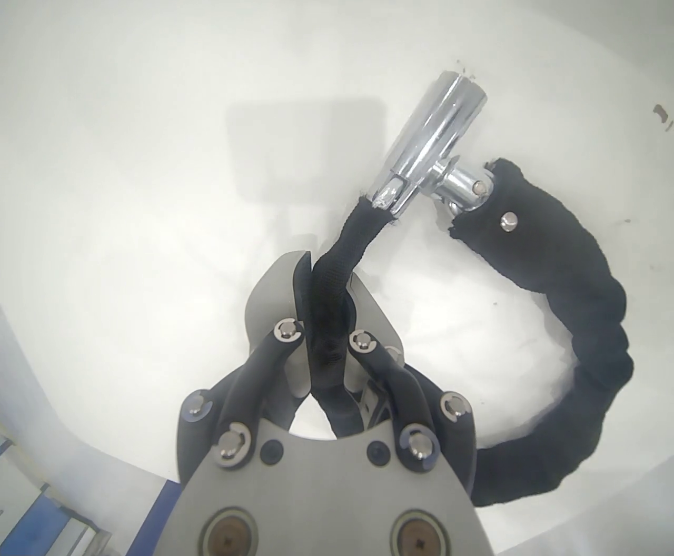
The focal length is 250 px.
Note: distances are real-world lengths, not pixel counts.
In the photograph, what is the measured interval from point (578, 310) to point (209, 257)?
188 mm

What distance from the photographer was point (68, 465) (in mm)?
2253

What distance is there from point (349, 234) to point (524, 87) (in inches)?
3.39

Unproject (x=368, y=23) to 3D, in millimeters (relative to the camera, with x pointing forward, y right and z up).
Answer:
(87, 15, 93)

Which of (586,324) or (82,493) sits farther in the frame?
(82,493)

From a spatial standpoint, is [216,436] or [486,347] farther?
[486,347]

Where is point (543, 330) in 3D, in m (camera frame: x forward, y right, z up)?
(0.132, 0.118, -0.029)

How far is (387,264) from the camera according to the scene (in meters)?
0.131

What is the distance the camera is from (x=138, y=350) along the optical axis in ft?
0.646

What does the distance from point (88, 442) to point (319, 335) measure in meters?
0.417

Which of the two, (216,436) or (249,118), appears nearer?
(216,436)

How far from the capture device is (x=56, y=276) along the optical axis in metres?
0.169

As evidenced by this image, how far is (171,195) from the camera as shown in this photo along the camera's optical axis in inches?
5.11

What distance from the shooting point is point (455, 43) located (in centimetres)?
8.5

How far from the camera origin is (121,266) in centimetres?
15.7

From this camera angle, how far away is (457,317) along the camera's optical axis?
139 millimetres

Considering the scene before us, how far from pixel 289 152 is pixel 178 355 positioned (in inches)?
6.78
